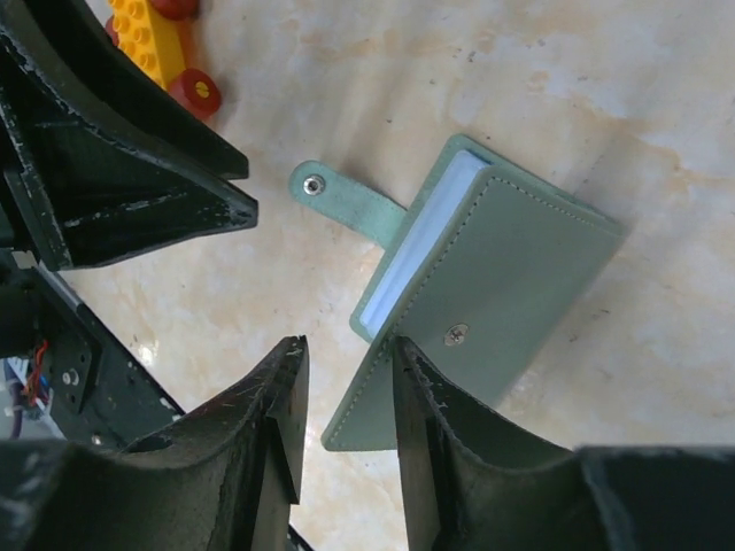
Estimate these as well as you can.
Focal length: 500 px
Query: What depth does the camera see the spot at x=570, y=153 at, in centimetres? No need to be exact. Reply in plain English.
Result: About 19 centimeters from the camera.
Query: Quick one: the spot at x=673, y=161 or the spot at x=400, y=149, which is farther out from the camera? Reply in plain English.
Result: It would be the spot at x=400, y=149.
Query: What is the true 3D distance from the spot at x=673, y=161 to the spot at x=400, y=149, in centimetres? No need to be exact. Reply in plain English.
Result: I'd say 11 centimeters.
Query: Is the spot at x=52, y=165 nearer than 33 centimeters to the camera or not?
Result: yes
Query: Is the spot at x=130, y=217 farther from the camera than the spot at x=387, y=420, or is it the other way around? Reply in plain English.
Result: I'd go with the spot at x=130, y=217.
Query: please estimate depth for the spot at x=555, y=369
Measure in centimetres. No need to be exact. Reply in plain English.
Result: The camera is 20 centimeters from the spot at x=555, y=369.
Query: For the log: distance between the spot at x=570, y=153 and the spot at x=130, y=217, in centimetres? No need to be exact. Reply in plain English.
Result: They're about 18 centimeters apart.
